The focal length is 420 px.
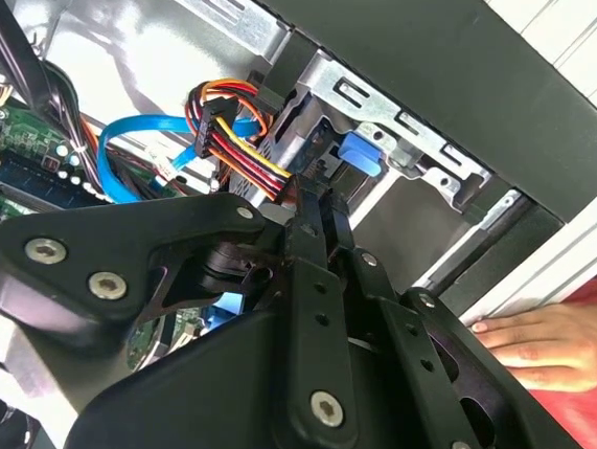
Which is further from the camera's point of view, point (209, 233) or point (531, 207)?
point (531, 207)

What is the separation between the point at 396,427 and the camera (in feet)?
0.256

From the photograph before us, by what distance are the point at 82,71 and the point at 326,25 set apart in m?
0.230

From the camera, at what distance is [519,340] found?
42.5 cm

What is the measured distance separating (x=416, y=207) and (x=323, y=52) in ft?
0.433

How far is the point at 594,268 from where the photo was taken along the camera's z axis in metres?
0.437

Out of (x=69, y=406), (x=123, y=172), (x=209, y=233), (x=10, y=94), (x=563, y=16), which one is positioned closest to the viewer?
(x=69, y=406)

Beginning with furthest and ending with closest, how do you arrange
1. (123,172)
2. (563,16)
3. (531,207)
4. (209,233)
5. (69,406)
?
(563,16)
(123,172)
(531,207)
(209,233)
(69,406)

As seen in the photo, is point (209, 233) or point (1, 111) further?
point (1, 111)

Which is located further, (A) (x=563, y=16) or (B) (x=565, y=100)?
(A) (x=563, y=16)

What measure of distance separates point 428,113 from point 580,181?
7.0 cm

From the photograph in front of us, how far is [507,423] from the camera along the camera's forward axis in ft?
0.302

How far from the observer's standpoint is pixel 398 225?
0.248 m

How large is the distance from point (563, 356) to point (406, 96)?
388mm

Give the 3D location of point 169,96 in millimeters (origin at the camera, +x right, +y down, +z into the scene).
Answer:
(-93, -92, 296)

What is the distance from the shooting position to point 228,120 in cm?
16.3

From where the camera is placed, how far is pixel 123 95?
292mm

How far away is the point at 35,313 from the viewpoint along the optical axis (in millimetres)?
67

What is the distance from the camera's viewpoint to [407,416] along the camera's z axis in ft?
0.254

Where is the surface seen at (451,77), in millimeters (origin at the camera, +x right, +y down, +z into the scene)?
(48, -46, 132)

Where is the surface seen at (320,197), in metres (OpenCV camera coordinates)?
(0.008, -0.010, 0.155)

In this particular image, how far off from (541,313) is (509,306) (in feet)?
0.099

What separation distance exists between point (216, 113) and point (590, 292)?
0.518 metres
